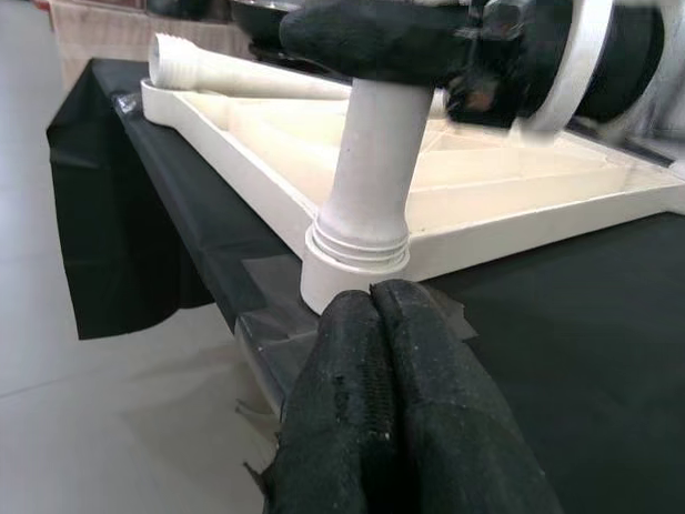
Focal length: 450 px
Camera distance of the point at (x=558, y=47)?
about 137 mm
Give me the range from the camera to the point at (x=314, y=373).
about 67 mm
Depth-wise, the point at (x=208, y=117) or the point at (x=563, y=21): which comes first?
the point at (x=563, y=21)
The point at (x=390, y=353) — depth?
about 72 mm
What distance is the point at (x=481, y=322) from the camera at?
about 238 mm
what is distance of the point at (x=610, y=474) to the camera
about 166 mm
Give me the direct distance from the point at (x=481, y=322) to the point at (x=610, y=474).
about 90 mm
Now find how far the point at (x=314, y=373) is from the point at (x=558, y=47).
about 130 mm
